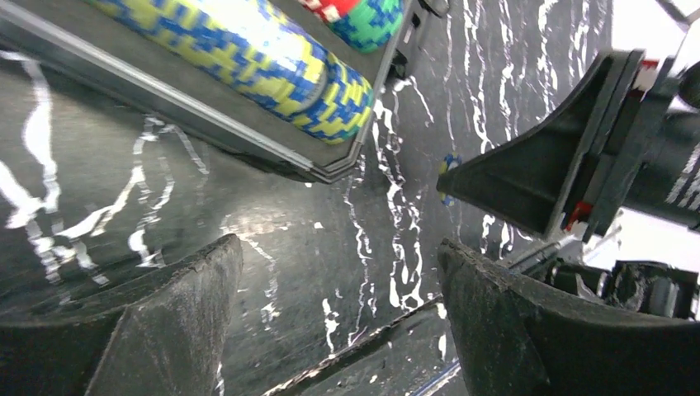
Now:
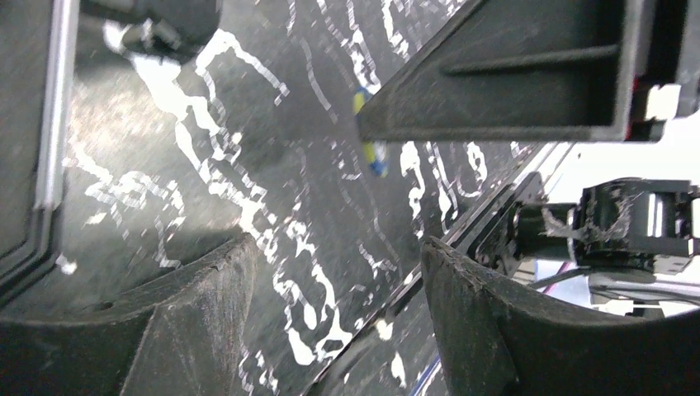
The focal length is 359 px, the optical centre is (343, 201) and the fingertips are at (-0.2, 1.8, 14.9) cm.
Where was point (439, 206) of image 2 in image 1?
[501, 236]
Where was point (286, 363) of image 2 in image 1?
[384, 299]
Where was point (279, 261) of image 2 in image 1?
[399, 229]
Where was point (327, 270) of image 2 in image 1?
[422, 248]
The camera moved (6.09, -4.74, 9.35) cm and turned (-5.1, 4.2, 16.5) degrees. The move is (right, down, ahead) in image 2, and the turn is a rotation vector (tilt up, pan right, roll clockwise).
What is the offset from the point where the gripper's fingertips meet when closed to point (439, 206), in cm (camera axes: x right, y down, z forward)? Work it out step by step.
Match in image 1: (501, 236)
Lens distortion: small
Without the rotation = (501, 236) rotated by (5.1, -4.2, -16.5) degrees = (470, 163)
Parallax in y = 163 - 206 = -43 px
Pixels from centre = 163 - 201 = -38 px
Depth = (focal length × move down - pixels from centre × move ahead) / parallax = (359 × (-4.74) - (-38) × 9.35) / (-43) = (-1701.66 - (-355.3)) / (-43) = -1346.36 / (-43) = 31.3 cm
Right of the camera = (x - centre x) × depth / focal length = (439 - 343) × 31.3 / 359 = 8.4 cm
Down from the camera = (y - centre y) × depth / focal length = (206 - 201) × 31.3 / 359 = 0.4 cm
From the fingertips = (right, down, depth) - fingertips = (8.4, 0.4, 31.3) - (-0.2, 1.8, 14.9) = (8.6, -1.4, 16.4) cm
Between the fingers? no
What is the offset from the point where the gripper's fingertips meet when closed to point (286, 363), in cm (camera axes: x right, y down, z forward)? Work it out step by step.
Match in image 1: (384, 299)
Lens distortion: small
Without the rotation = (384, 299) rotated by (5.1, -4.2, -16.5) degrees = (378, 254)
Parallax in y = 254 - 363 = -109 px
Pixels from centre = 254 - 201 = 53 px
Depth = (focal length × move down - pixels from centre × move ahead) / parallax = (359 × (-4.74) - 53 × 9.35) / (-109) = (-1701.66 - 495.55) / (-109) = -2197.21 / (-109) = 20.2 cm
Right of the camera = (x - centre x) × depth / focal length = (286 - 343) × 20.2 / 359 = -3.2 cm
Down from the camera = (y - centre y) × depth / focal length = (363 - 201) × 20.2 / 359 = 9.1 cm
From the fingertips = (right, down, depth) - fingertips = (-3.2, 9.1, 20.2) - (-0.2, 1.8, 14.9) = (-3.0, 7.3, 5.3) cm
Between the fingers? no
